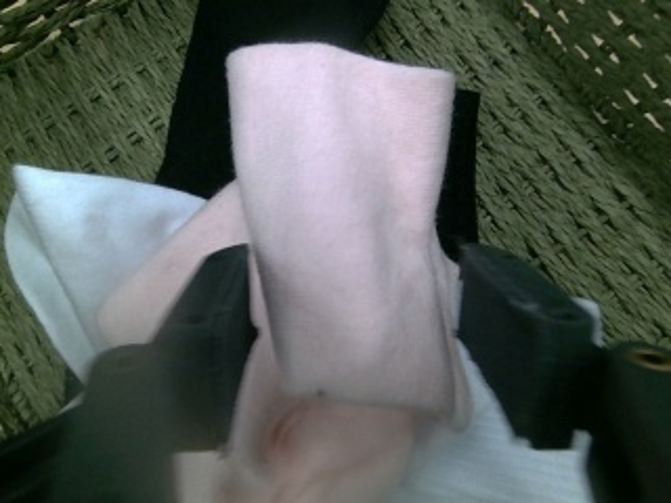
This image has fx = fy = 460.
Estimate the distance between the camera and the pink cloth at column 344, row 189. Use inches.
I'd say 3.4 in.
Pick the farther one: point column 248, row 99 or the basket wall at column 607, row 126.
I think the basket wall at column 607, row 126.
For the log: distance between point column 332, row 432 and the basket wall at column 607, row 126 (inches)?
Around 6.3 in, point to point.
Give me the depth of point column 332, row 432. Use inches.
5.0 in.
